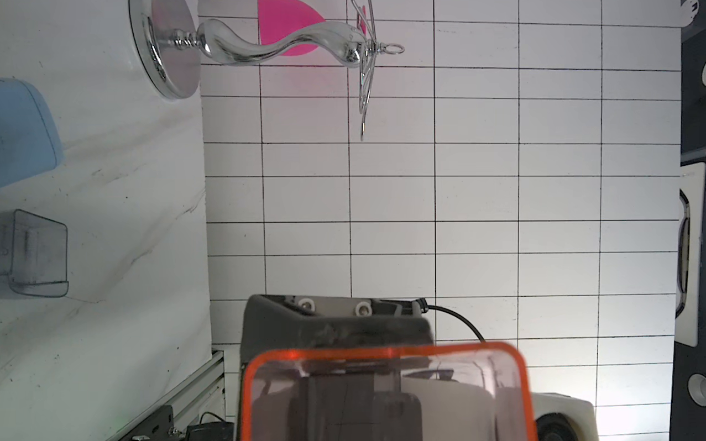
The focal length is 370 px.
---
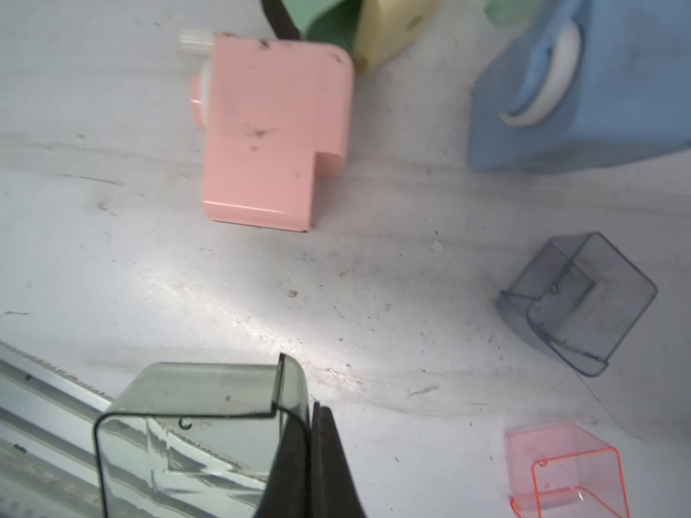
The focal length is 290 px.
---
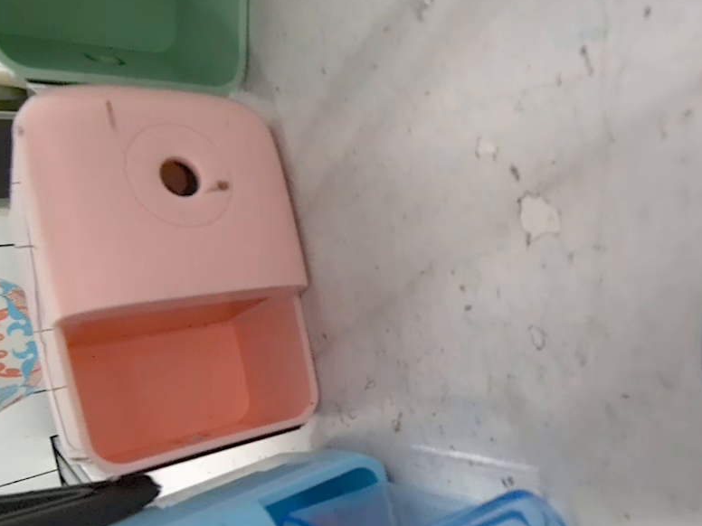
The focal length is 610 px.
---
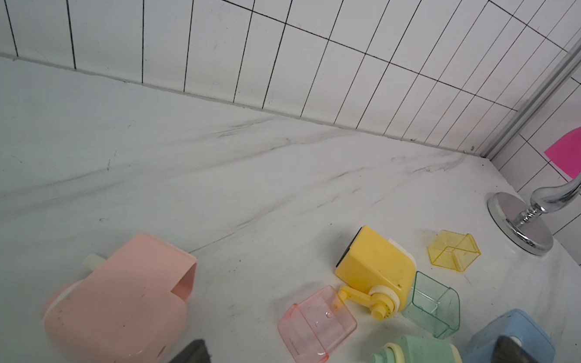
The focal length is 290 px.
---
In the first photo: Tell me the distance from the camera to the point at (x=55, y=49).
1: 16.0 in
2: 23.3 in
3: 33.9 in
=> 1
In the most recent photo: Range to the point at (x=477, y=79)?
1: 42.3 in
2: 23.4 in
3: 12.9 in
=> 2
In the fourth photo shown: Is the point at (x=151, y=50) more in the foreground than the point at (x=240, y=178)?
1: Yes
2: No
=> 2
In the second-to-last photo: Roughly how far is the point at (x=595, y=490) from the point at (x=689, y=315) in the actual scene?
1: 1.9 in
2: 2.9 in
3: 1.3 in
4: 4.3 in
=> 3
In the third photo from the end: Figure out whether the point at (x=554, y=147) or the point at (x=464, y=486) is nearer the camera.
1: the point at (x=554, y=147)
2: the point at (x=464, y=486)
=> 1
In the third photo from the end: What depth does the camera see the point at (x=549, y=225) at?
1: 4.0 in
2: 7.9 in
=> 2
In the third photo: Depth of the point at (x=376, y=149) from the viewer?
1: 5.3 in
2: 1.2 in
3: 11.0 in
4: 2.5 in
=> 1
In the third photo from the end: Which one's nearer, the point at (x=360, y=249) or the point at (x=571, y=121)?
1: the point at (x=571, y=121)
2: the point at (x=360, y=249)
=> 1
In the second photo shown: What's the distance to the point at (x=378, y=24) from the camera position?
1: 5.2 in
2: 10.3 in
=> 1
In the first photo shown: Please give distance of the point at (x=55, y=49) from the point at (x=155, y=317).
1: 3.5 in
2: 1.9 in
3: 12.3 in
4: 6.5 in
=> 3
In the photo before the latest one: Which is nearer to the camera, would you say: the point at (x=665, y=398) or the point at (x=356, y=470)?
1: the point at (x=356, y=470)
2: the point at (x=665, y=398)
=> 2
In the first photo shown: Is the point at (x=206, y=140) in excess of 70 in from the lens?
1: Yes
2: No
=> 2
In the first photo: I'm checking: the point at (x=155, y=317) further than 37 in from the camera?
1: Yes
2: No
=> 2
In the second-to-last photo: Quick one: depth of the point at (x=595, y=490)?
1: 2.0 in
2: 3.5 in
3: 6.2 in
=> 2
